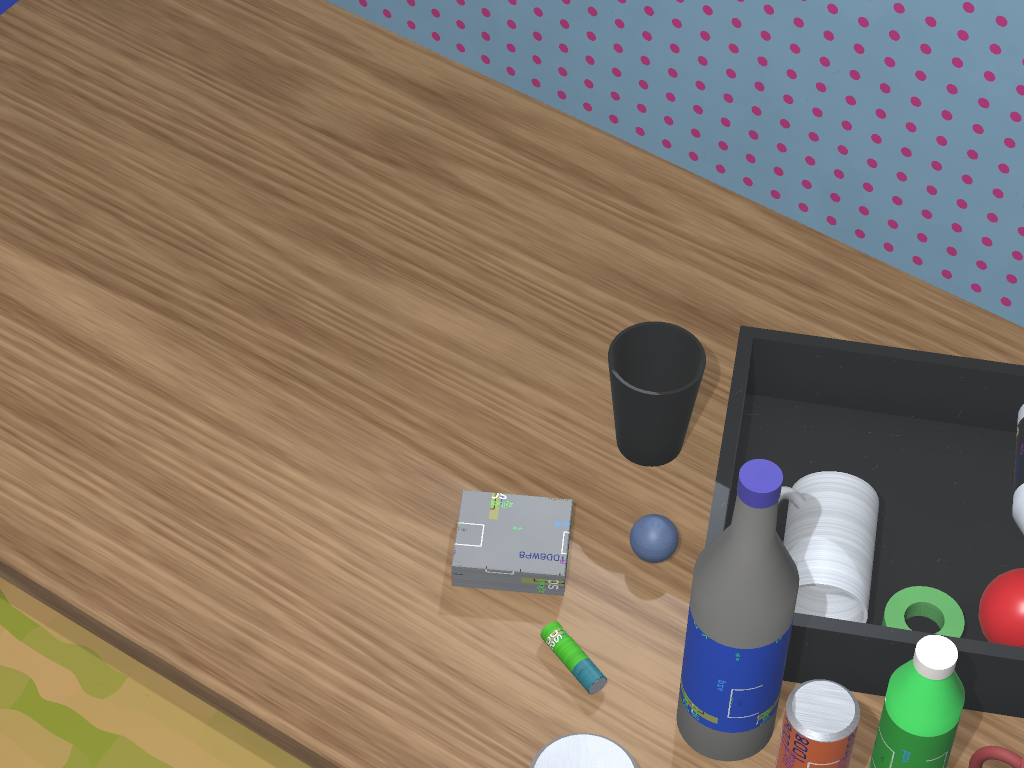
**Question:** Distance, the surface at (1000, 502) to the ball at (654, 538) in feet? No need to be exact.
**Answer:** roughly 1 ft

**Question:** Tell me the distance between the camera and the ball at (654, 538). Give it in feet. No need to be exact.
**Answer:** roughly 6 ft

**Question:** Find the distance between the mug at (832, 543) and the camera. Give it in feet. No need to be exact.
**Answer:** roughly 6 ft

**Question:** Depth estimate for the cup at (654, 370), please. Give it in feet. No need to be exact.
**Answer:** roughly 7 ft

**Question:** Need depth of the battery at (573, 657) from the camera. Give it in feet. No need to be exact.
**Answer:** roughly 6 ft

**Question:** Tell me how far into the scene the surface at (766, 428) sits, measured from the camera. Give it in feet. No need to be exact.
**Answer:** roughly 7 ft

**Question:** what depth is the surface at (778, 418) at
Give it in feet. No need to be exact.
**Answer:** roughly 7 ft

